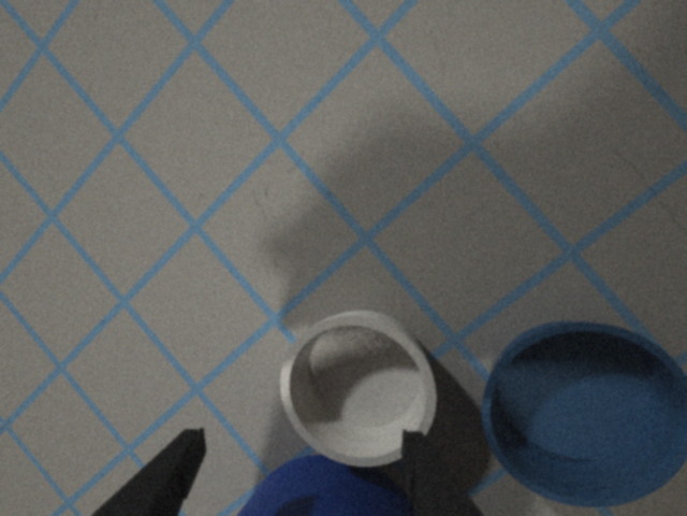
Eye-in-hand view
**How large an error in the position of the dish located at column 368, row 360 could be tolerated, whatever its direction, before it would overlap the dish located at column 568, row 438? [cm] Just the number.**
1.3

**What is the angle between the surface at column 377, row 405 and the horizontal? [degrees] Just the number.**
0

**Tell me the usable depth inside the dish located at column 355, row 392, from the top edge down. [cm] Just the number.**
1.4

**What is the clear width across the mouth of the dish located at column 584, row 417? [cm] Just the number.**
5.1

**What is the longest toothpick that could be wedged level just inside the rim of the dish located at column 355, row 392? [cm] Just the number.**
4.4

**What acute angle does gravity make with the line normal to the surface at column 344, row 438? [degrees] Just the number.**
80

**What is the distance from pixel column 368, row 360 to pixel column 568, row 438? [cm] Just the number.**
6.8

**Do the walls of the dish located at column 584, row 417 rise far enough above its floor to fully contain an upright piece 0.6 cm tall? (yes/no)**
Yes.

